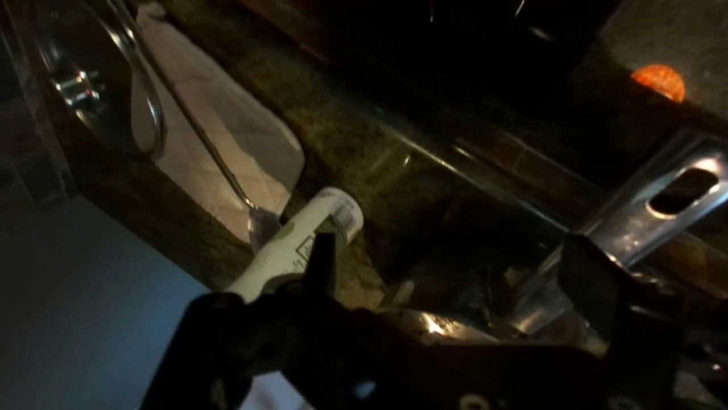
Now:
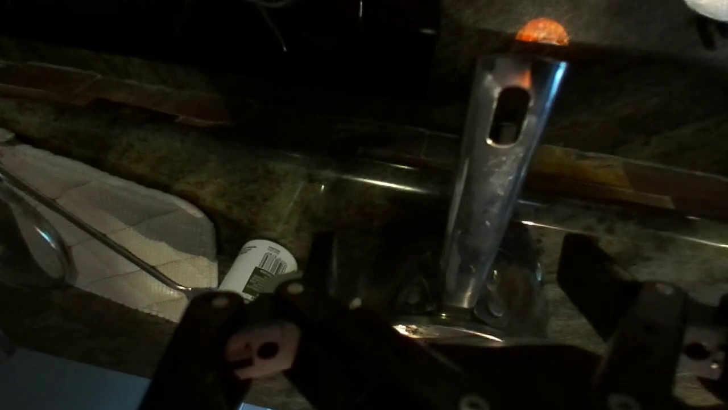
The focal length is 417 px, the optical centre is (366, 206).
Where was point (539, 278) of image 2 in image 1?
[587, 328]
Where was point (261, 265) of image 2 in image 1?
[335, 214]
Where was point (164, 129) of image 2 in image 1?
[298, 58]
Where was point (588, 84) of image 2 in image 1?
hidden
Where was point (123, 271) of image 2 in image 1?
[204, 169]
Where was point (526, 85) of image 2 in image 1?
[718, 174]
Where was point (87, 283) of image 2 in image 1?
[167, 166]
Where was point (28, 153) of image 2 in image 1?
[170, 33]
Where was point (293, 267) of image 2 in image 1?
[359, 228]
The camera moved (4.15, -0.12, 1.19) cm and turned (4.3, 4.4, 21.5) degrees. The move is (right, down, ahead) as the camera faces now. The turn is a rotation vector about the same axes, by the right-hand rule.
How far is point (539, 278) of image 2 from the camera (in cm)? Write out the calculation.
Same point in image 1: (587, 328)
Lens distortion: small
Corrected for the turn = (587, 328) rotated by (-4.3, -4.4, -21.5) degrees = (585, 274)
Disparity in x = 585 - 539 = 46 px
Pixels from centre = 585 - 366 = 219 px
Depth = (focal length · move right - pixels from centre · move ahead) / disparity = (417 · 4.15 - 219 · 1.19) / 46 = (1730.55 - 260.61) / 46 = 1469.94 / 46 = 32.0 cm
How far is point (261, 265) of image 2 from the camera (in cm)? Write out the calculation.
Same point in image 1: (335, 214)
Lens distortion: small
Corrected for the turn = (335, 214) rotated by (-4.3, -4.4, -21.5) degrees = (314, 262)
Disparity in x = 314 - 261 = 53 px
Pixels from centre = 314 - 366 = -52 px
Depth = (focal length · move right - pixels from centre · move ahead) / disparity = (417 · 4.15 - (-52) · 1.19) / 53 = (1730.55 - (-61.88)) / 53 = 1792.43 / 53 = 33.8 cm
